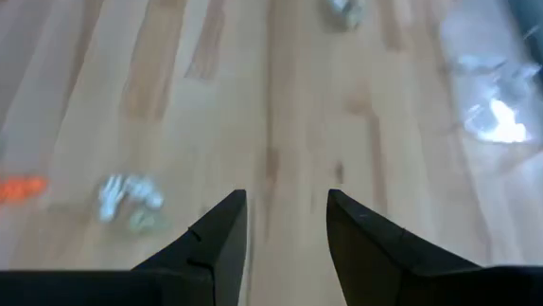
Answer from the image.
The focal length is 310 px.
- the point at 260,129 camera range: 0.30 metres
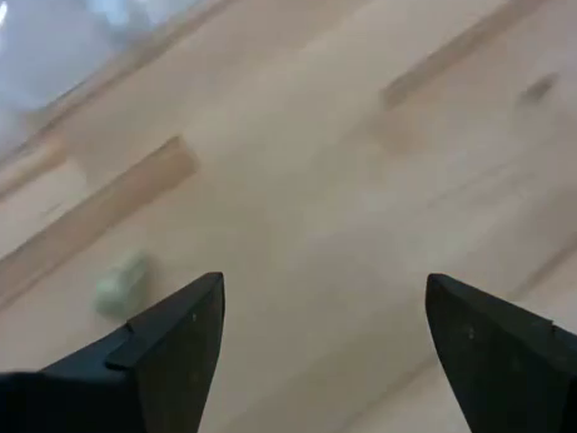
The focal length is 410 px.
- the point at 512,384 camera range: 0.07 metres
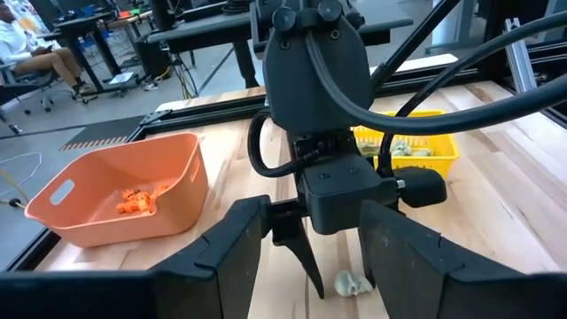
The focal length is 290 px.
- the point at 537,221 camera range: 0.29 metres
